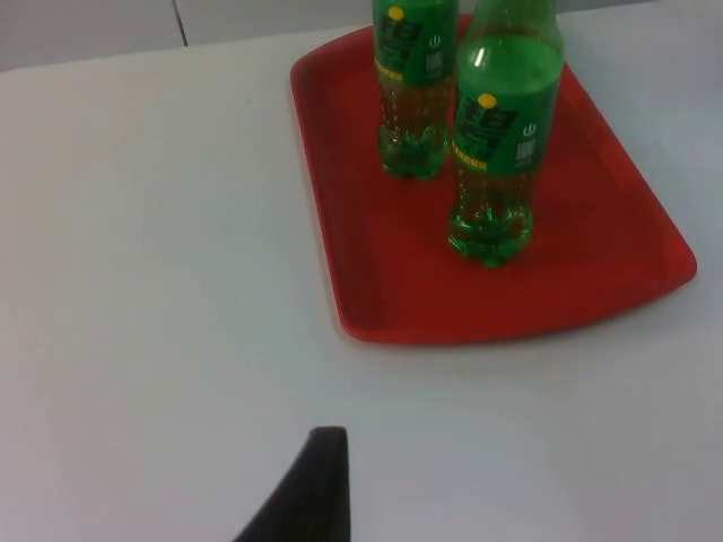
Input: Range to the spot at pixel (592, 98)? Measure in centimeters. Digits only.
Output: 64.0
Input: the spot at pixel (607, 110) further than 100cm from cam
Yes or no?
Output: no
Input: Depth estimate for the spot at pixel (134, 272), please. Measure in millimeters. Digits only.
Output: 525
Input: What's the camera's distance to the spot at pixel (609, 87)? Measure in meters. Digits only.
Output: 0.649
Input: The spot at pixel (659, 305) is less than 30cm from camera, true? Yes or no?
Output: no
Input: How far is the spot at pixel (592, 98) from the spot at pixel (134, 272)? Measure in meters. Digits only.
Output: 0.430
